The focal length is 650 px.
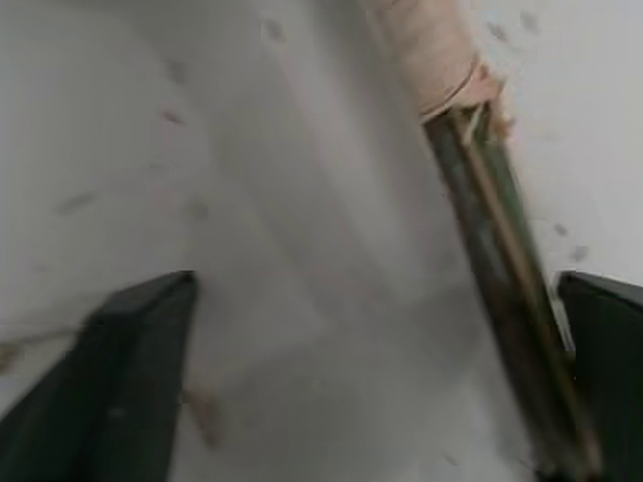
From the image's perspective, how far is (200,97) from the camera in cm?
10.4

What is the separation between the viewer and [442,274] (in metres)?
0.110

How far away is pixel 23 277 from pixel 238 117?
4.2 centimetres

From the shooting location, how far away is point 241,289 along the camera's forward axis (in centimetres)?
10.5

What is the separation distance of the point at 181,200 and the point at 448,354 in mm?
51

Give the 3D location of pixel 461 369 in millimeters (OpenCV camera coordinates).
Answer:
(24, 22, 110)

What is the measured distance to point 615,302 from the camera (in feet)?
0.282

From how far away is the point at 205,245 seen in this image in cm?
10.4

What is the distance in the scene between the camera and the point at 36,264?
0.325ft

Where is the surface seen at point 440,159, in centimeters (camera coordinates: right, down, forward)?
(1.8, -1.2, 9.7)

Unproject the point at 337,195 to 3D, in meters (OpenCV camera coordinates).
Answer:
(0.003, -0.007, 0.107)

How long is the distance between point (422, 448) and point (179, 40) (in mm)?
79

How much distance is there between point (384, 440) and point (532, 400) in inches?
0.98

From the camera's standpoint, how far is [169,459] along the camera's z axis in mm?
86

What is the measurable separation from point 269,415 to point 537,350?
1.72 inches

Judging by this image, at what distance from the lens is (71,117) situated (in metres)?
0.100

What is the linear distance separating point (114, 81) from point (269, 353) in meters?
0.050

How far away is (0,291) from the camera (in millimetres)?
98
